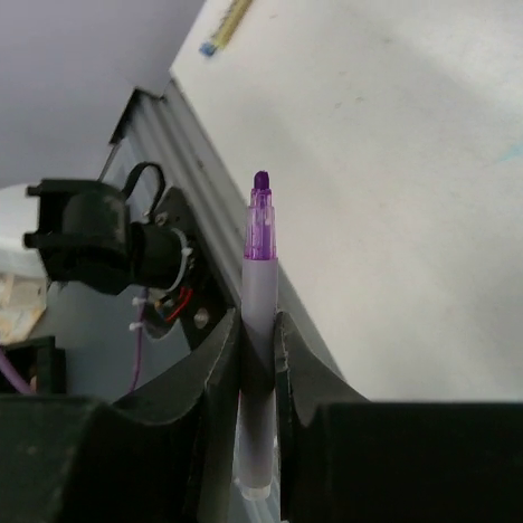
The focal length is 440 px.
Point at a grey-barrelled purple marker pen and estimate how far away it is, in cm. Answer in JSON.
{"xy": [259, 278], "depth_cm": 13.2}
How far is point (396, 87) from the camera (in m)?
0.30
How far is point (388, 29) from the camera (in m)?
0.32
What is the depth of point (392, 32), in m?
0.31
